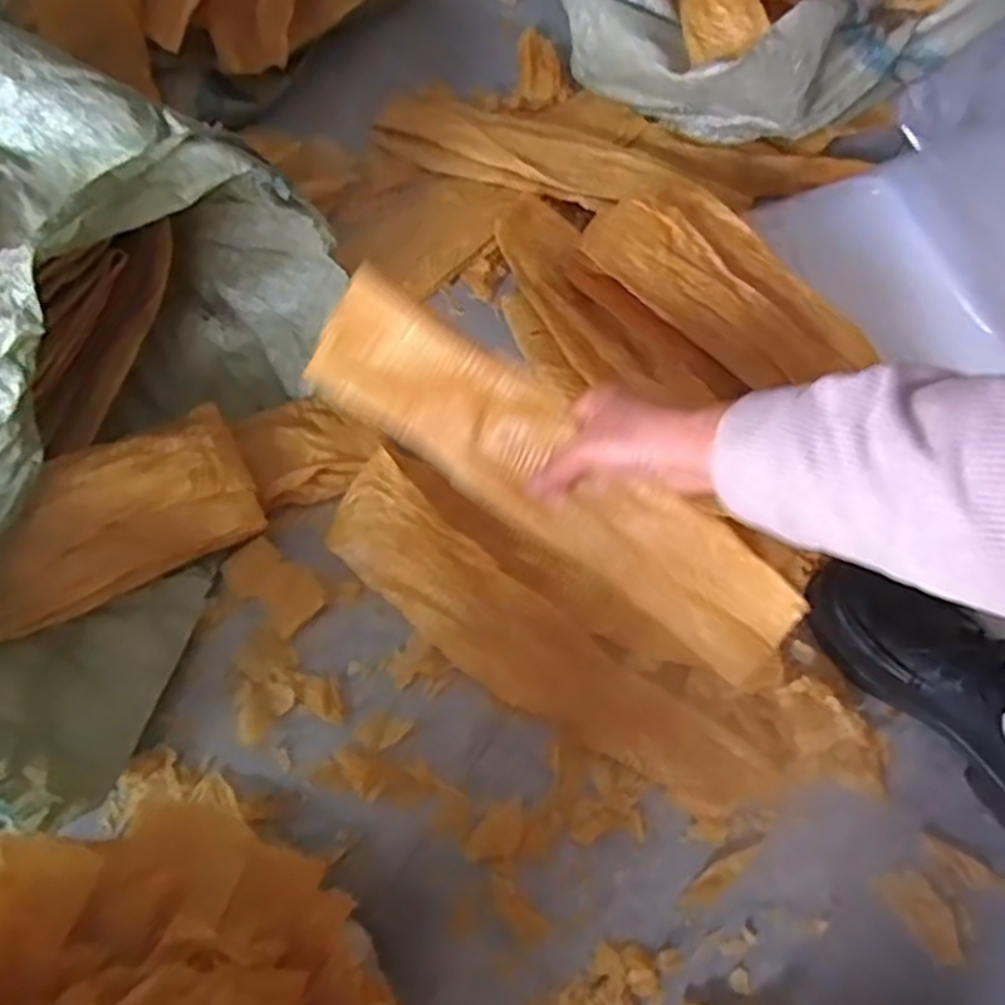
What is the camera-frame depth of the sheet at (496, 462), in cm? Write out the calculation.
Edges: (332, 311), (787, 635)
Actual span across the line of sight ≈ 35.3 cm
Span in pixels = √((787 − 332)² + (635 − 311)²) = 559 px
Focal length ≈ 810 px
Depth = focal length × actual span / span in pixels = 810 × 35.3 / 559 = 51.2 cm
